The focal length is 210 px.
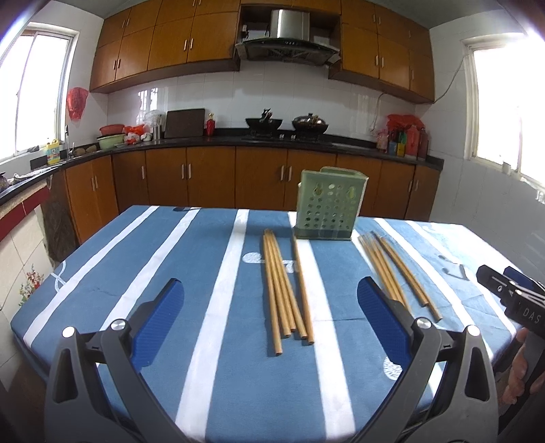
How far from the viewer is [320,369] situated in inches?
6.83

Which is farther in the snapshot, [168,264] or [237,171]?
[237,171]

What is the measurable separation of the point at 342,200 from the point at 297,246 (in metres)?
0.13

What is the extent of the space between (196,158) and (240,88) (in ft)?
2.95

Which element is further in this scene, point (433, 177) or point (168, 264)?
point (433, 177)

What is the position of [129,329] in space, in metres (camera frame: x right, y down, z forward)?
(-0.056, 0.042, 0.061)

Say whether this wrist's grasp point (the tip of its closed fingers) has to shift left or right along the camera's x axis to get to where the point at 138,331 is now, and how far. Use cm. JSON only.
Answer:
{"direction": "left", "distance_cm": 5.2}

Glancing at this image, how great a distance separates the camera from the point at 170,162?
1.43 meters

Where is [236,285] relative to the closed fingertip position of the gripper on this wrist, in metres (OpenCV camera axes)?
(-0.050, 0.057, 0.160)

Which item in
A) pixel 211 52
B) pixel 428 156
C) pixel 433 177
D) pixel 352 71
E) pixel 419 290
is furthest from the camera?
pixel 428 156

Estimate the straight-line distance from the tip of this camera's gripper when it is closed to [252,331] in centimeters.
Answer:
12.8

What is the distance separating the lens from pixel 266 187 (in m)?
1.55

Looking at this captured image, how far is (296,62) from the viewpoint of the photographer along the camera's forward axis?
1571 mm

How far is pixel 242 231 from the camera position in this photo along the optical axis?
0.44 metres

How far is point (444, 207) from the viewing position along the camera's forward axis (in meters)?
1.48

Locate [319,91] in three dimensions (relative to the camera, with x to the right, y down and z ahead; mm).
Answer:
(472, -1287, 1739)

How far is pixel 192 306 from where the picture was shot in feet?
0.79

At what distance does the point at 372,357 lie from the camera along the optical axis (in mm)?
180

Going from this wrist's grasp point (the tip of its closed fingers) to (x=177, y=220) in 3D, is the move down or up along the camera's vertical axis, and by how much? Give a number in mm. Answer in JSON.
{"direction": "up", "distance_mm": 39}

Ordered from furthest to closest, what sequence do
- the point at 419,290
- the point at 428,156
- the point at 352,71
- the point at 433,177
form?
the point at 428,156 → the point at 433,177 → the point at 352,71 → the point at 419,290

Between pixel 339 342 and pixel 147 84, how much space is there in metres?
2.57

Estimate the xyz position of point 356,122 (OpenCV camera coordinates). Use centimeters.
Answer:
(86.9, -103.0, 186.0)

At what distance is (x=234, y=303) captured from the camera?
0.845ft

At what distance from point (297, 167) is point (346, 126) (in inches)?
35.52

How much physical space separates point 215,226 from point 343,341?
347mm

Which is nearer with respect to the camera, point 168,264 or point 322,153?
point 168,264

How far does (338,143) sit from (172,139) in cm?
161.2
